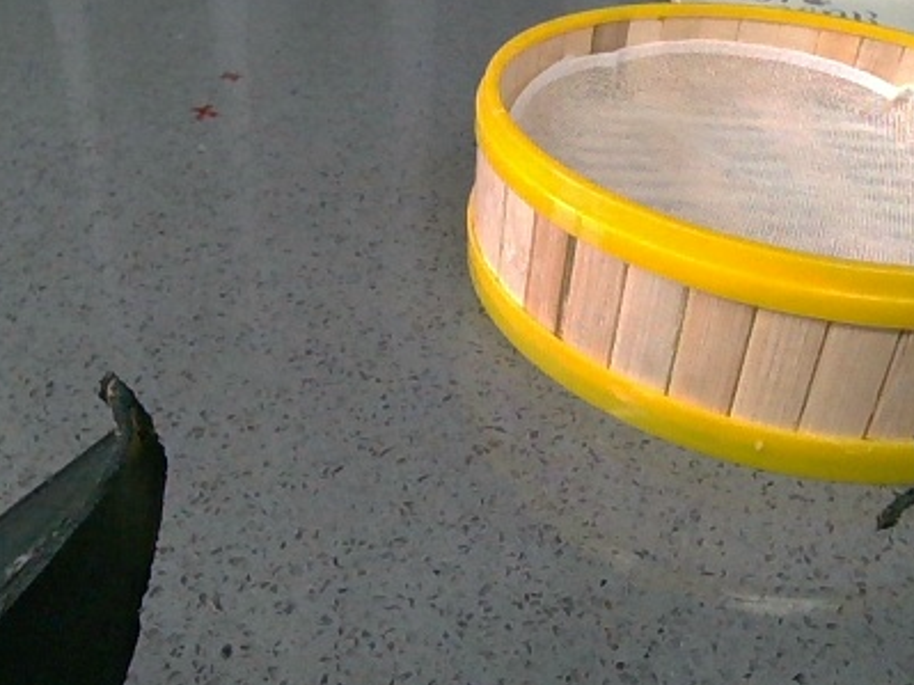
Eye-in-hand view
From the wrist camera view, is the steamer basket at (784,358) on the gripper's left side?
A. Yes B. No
B
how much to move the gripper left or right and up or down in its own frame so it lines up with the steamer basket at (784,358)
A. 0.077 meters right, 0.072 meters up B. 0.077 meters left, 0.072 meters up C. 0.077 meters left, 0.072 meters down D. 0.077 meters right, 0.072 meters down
D
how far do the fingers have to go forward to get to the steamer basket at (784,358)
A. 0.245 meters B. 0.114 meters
B
